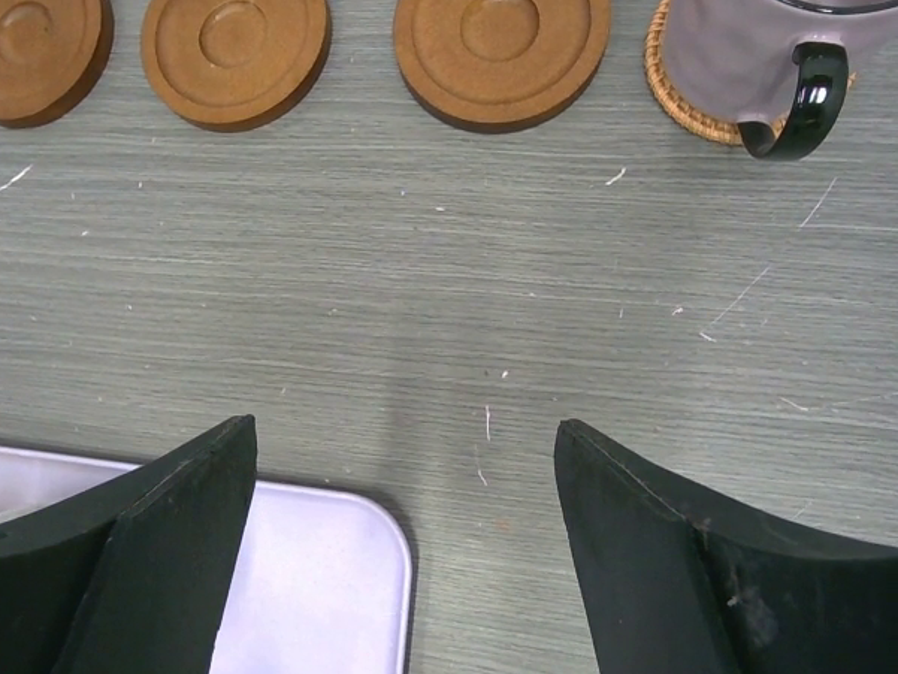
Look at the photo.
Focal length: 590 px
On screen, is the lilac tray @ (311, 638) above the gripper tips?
No.
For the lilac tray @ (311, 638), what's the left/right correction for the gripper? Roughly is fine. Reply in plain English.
Looks like 47 mm left.
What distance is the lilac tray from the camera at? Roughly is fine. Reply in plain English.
285 mm.
